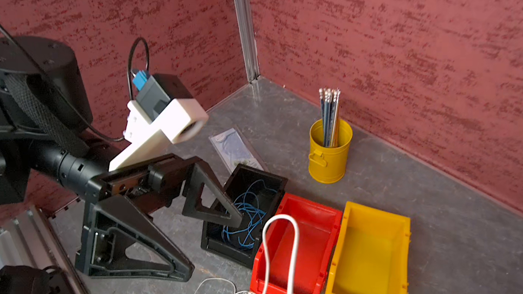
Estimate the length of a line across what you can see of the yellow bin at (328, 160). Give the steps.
Actual size ~ 8.2 cm
Edges: (310, 150), (348, 152)
Size in the image = sqrt((348 - 310)**2 + (152 - 150)**2) = 38 px
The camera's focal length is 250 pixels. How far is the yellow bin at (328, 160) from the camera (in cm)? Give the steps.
Distance = focal length * actual size / size in the image = 250 * 8.2 / 38 = 53.9 cm
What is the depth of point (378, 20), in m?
0.541
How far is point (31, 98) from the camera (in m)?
0.196
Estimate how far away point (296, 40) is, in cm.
72.8
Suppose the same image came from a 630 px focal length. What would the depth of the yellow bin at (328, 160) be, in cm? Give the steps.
Distance = focal length * actual size / size in the image = 630 * 8.2 / 38 = 135.9 cm
